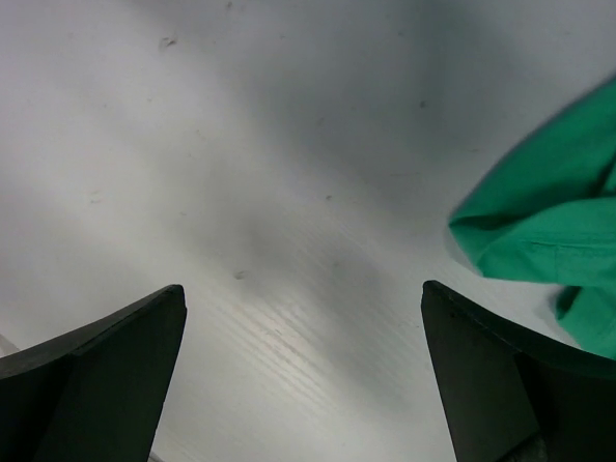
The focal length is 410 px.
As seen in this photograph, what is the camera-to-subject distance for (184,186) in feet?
0.689

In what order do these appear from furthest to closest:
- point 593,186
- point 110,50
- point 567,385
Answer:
point 110,50, point 593,186, point 567,385

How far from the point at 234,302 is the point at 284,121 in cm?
9.6

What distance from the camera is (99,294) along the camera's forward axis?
0.724 feet

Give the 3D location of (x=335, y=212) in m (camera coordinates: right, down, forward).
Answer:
(0.014, -0.009, 0.204)

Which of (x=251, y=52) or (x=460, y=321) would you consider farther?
(x=251, y=52)

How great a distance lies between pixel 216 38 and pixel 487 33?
0.423 ft

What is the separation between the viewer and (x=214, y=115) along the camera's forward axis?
0.205 meters

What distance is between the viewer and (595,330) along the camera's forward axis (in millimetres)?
190

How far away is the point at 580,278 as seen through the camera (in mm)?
188

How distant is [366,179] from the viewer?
20.1 cm

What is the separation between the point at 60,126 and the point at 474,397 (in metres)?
0.224

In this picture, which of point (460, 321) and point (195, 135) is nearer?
point (460, 321)

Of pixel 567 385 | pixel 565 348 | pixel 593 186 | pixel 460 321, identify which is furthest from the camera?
pixel 593 186

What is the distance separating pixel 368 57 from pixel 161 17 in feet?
0.339

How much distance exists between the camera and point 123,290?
0.719ft

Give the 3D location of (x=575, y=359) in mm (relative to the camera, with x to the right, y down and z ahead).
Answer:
(50, 24, 74)

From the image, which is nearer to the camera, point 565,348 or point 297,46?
point 565,348

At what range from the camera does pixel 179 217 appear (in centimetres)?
21.2

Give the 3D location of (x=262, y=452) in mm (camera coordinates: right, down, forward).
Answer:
(-25, 122, 222)

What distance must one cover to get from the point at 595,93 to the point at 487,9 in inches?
2.51

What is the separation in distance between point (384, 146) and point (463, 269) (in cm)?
7.3

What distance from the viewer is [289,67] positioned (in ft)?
0.653
